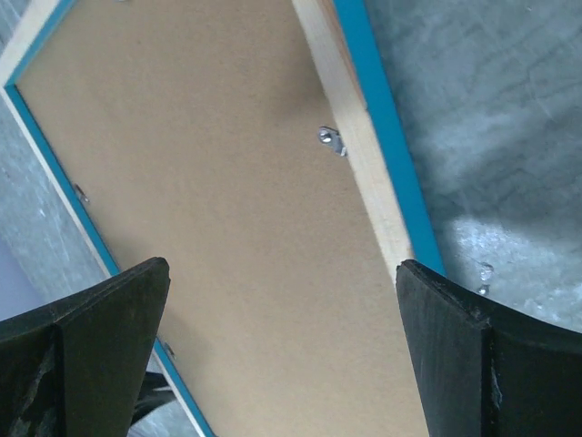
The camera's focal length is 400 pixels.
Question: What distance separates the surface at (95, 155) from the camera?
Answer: I'd say 12.6 inches.

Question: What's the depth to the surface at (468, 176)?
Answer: The depth is 5.8 inches.

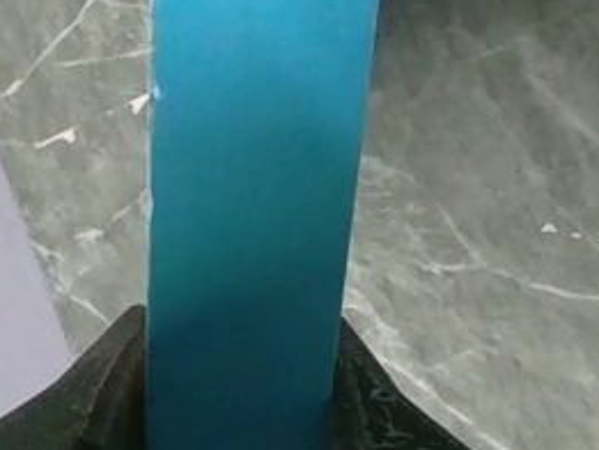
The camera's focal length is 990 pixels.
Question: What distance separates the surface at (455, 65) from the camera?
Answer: I'd say 14.1 inches.

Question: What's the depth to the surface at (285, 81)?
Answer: The depth is 3.7 inches.

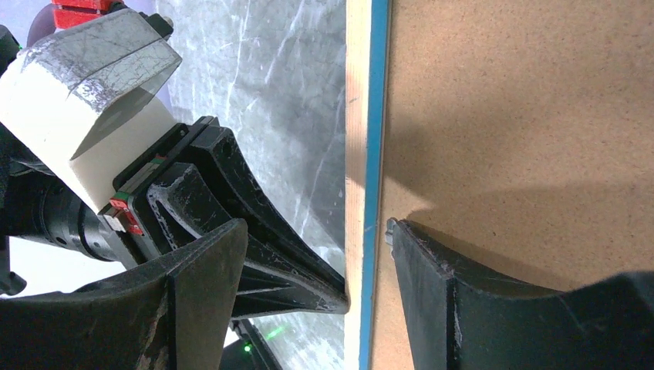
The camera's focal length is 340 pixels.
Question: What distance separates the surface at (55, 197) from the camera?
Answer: I'd say 6.8 inches.

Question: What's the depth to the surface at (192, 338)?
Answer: The depth is 3.6 inches.

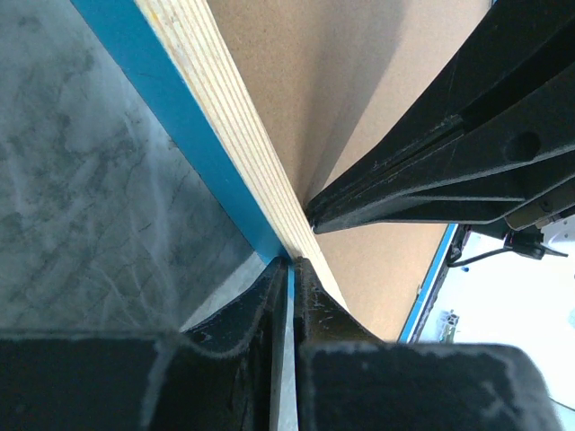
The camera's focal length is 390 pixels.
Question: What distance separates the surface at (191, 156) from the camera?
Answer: I'd say 4.4 inches.

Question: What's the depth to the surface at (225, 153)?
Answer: The depth is 4.0 inches.

